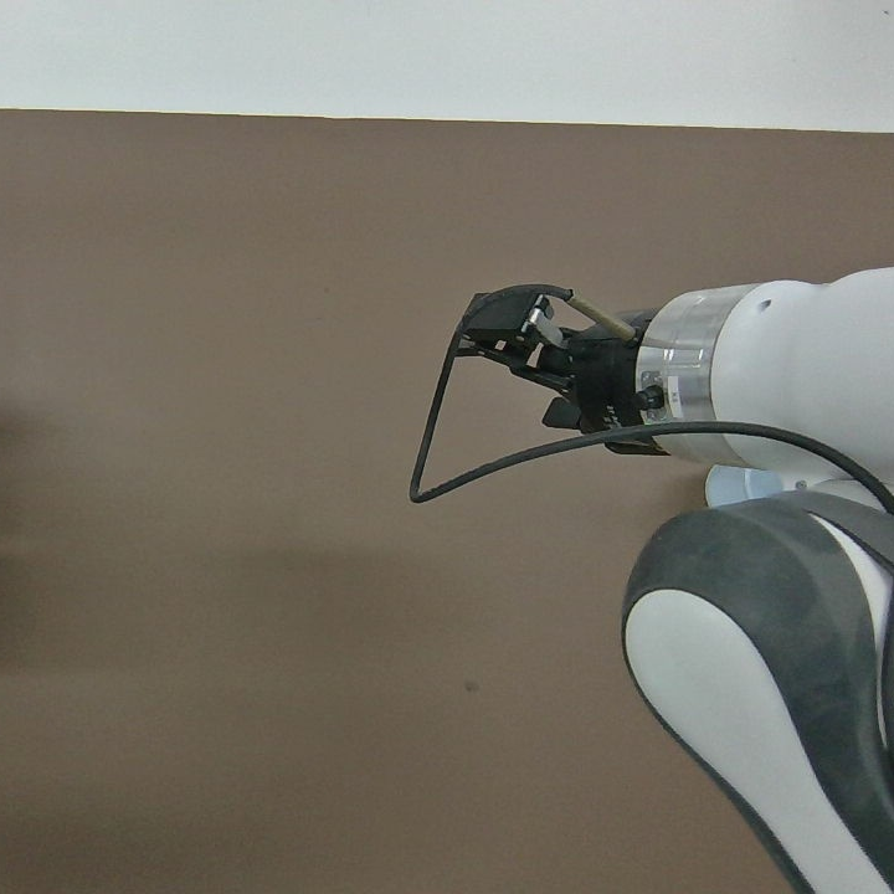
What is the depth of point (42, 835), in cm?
82.1
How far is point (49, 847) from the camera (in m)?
0.820
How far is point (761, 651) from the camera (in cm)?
28.8
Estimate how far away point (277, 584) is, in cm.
86.1
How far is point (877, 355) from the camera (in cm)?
31.5
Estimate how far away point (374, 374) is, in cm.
89.4
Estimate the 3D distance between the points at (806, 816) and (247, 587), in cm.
61.7
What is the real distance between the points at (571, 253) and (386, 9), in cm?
34.9
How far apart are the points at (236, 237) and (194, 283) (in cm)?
6.9
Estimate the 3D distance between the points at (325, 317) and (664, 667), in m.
0.638
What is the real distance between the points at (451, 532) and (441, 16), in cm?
57.8
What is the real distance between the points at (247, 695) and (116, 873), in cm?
20.7
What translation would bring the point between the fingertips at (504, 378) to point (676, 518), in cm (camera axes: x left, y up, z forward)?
-1.3, -7.7, -25.9
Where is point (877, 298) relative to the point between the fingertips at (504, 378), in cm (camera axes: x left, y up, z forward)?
-8.4, 0.8, -27.4
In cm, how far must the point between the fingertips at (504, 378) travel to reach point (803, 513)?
29.2
